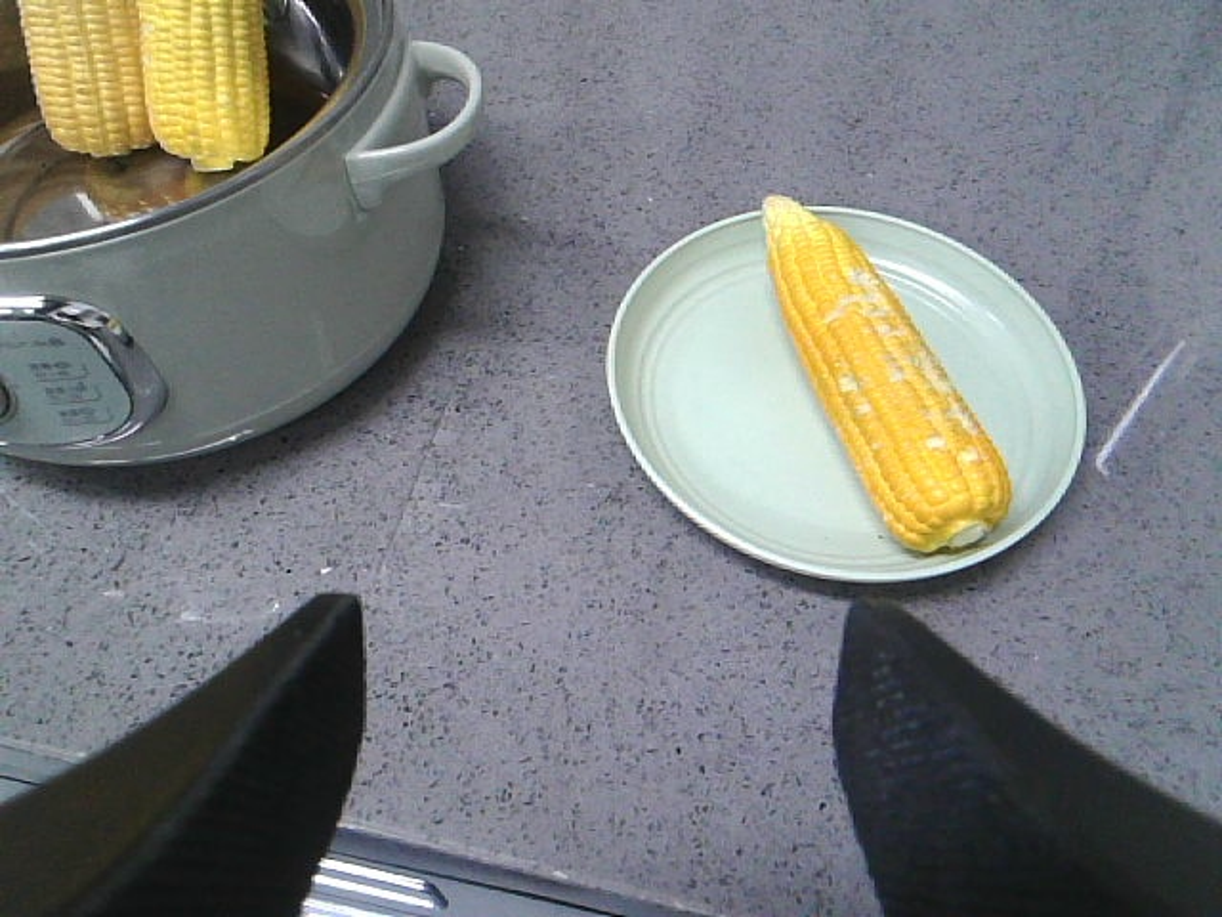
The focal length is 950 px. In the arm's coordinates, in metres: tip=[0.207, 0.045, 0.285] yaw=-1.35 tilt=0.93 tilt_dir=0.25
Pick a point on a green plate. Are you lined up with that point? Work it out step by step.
Green plate: pixel (722, 425)
Where the gripper would land if lowered straight down: (616, 892)
Error right in the picture ≈ 0.044 m
Error up in the picture ≈ 0.180 m
Picture right, in the arm's axes = (cos(yaw), sin(yaw)) = (cos(-1.35), sin(-1.35)) = (0.219, -0.976)
Picture up, in the arm's axes = (-sin(yaw), cos(yaw)) = (0.976, 0.219)
Move = error right × picture right + error up × picture up = 0.044 × (0.219, -0.976) + 0.180 × (0.976, 0.219) = (0.185, -0.004) m
Target = tip + move = (0.207, 0.045) + (0.185, -0.004) = (0.392, 0.041) m
Distance to move = √(0.185² + (-0.004)²) = 0.185 m
Lined up (within 0.02 m)? 0.185 ≥ 0.02, so no
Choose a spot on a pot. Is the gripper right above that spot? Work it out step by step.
Pot: pixel (184, 310)
Where the gripper would land if lowered straight down: (616, 892)
Error right in the picture ≈ -0.145 m
Error up in the picture ≈ 0.164 m
Picture right, in the arm's axes = (cos(yaw), sin(yaw)) = (cos(-1.35), sin(-1.35)) = (0.219, -0.976)
Picture up, in the arm's axes = (-sin(yaw), cos(yaw)) = (0.976, 0.219)
Move = error right × picture right + error up × picture up = -0.145 × (0.219, -0.976) + 0.164 × (0.976, 0.219) = (0.128, 0.177) m
Target = tip + move = (0.207, 0.045) + (0.128, 0.177) = (0.335, 0.222) m
Distance to move = √(0.128² + 0.177²) = 0.218 m
Lined up (within 0.02 m)? 0.218 ≥ 0.02, so no
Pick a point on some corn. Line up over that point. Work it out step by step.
Corn: pixel (930, 469)
Where the gripper would land if lowered straight down: (616, 892)
Error right in the picture ≈ 0.113 m
Error up in the picture ≈ 0.134 m
Picture right, in the arm's axes = (cos(yaw), sin(yaw)) = (cos(-1.35), sin(-1.35)) = (0.219, -0.976)
Picture up, in the arm's axes = (-sin(yaw), cos(yaw)) = (0.976, 0.219)
Move = error right × picture right + error up × picture up = 0.113 × (0.219, -0.976) + 0.134 × (0.976, 0.219) = (0.156, -0.081) m
Target = tip + move = (0.207, 0.045) + (0.156, -0.081) = (0.363, -0.036) m
Distance to move = √(0.156² + (-0.081)²) = 0.176 m
Lined up before moving (within 0.02 m)? 0.176 ≥ 0.02, so no
